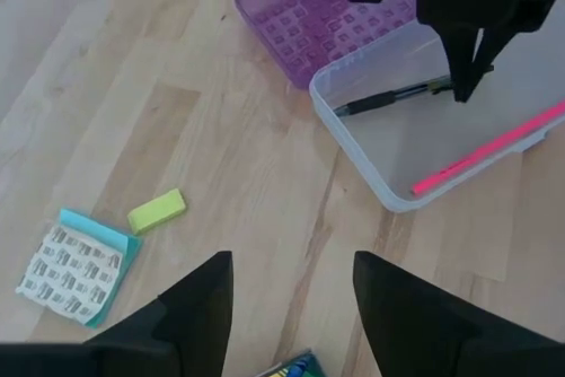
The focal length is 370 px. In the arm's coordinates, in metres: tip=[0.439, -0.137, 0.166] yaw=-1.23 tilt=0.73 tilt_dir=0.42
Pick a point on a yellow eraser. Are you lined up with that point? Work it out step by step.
Yellow eraser: at (162, 208)
Going straight down, the gripper lands at: (295, 318)
Offset right in the picture ≈ -0.106 m
Offset up in the picture ≈ 0.088 m
Picture right, in the arm's axes = (cos(yaw), sin(yaw)) = (cos(-1.23), sin(-1.23)) = (0.334, -0.942)
Picture up, in the arm's axes = (-sin(yaw), cos(yaw)) = (0.942, 0.334)
Move = offset right · picture right + offset up · picture up = -0.106 · (0.334, -0.942) + 0.088 · (0.942, 0.334) = (0.047, 0.129) m
New position = tip + move = (0.439, -0.137) + (0.047, 0.129) = (0.486, -0.008) m
Distance to move = √(0.047² + 0.129²) = 0.137 m
Lined up (within 0.02 m)? 0.137 ≥ 0.02, so no
